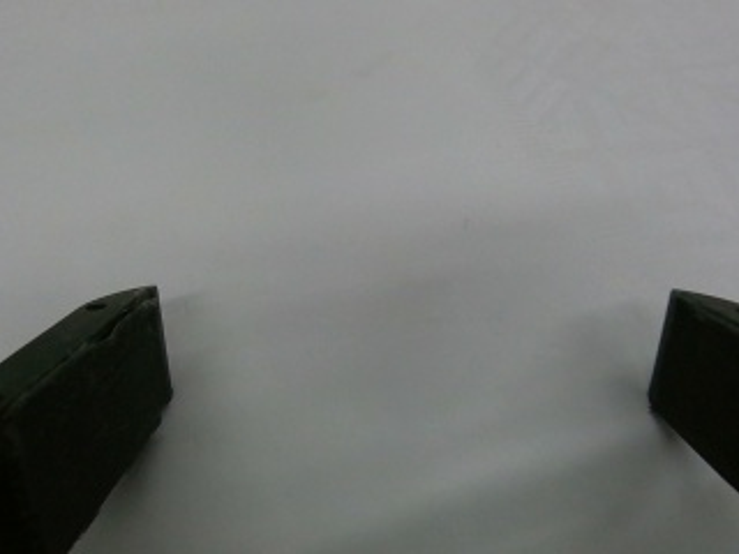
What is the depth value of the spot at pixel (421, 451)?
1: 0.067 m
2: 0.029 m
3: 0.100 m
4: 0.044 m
3
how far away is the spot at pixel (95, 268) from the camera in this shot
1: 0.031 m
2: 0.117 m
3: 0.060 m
2
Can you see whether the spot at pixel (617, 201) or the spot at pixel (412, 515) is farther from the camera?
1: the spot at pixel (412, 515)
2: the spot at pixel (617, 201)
2
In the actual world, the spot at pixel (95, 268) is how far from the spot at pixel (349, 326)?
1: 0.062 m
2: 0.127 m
1
